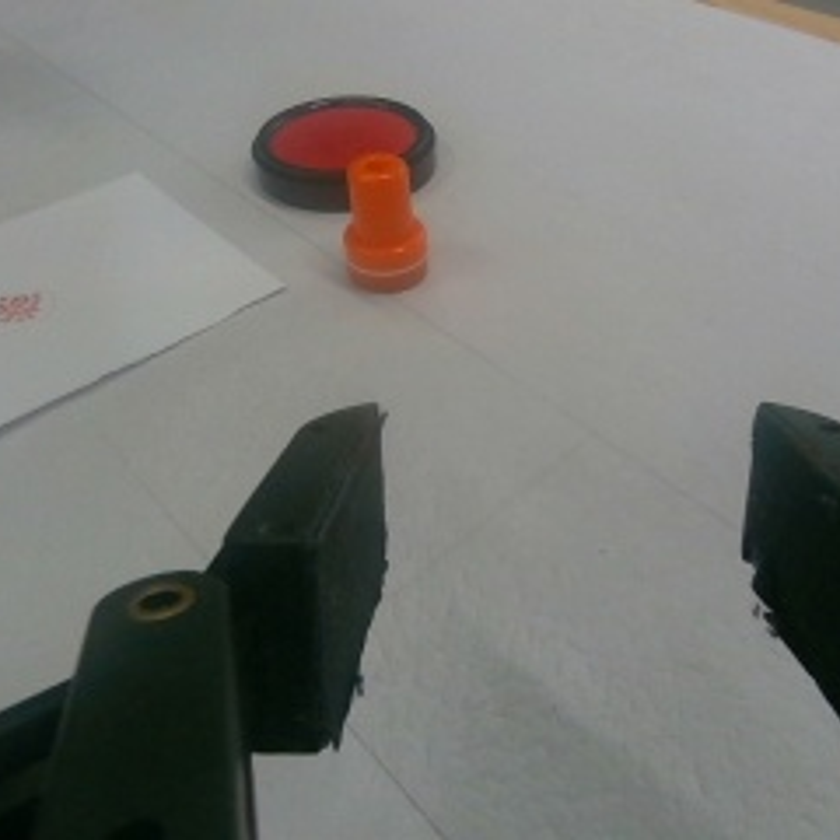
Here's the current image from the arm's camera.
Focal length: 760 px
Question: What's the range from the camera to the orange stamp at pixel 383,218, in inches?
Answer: Around 8.9 in

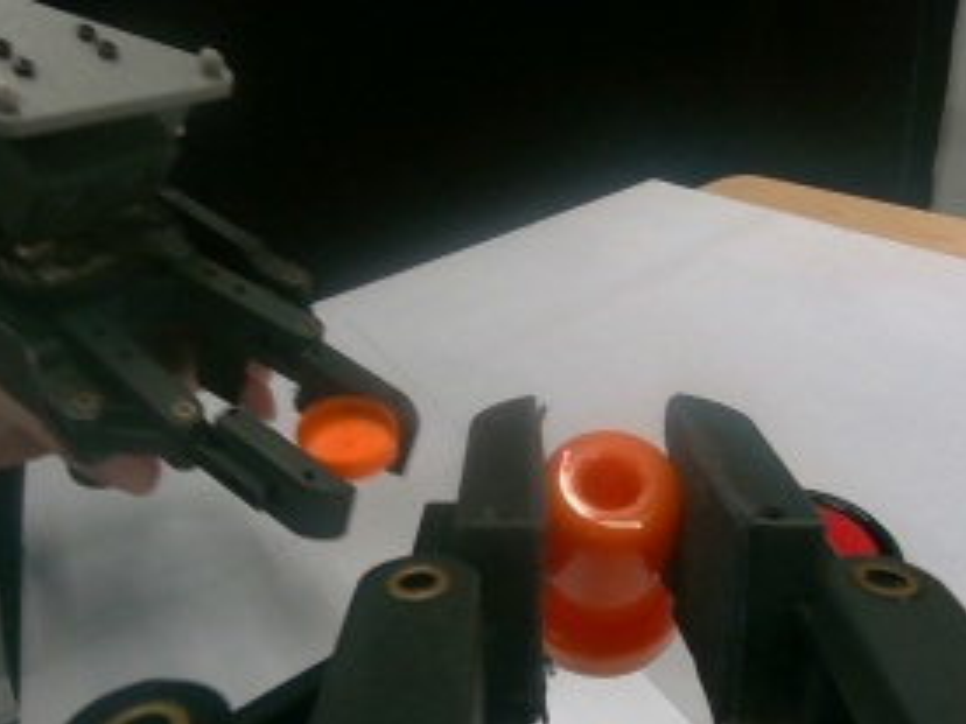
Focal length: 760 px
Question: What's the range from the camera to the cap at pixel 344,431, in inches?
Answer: Around 8.0 in

